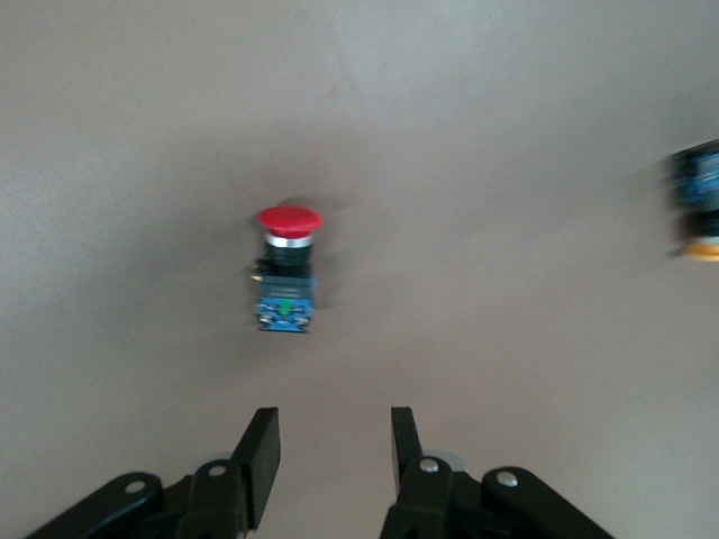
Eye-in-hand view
1. point 320,377 or point 367,49 nearer to camera
point 367,49
2. Let me know the depth of point 279,117. Give it in mm.
~265 millimetres
3. Guess how far point 352,238 is from the lens. Give it in mm.
~296 millimetres
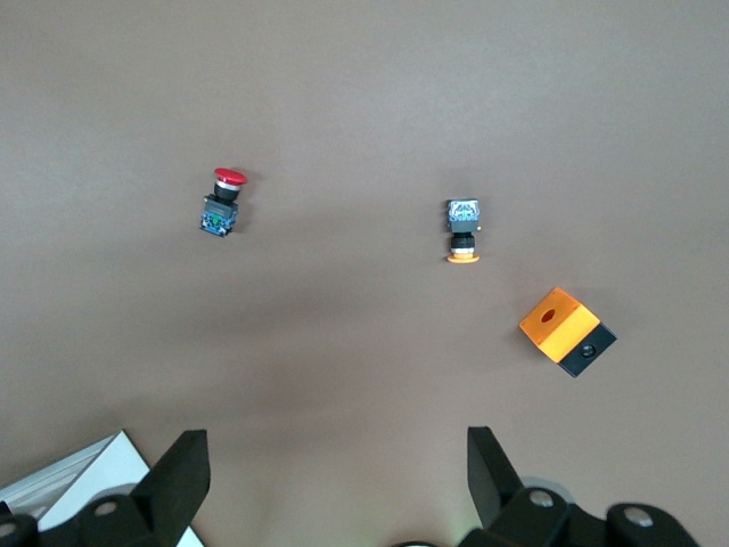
4. Let me know the depth of point 586,423. Give it in mm.
~637 millimetres
5. Guess how far point 510,280 is from the lens. Give it in mm.
~583 millimetres
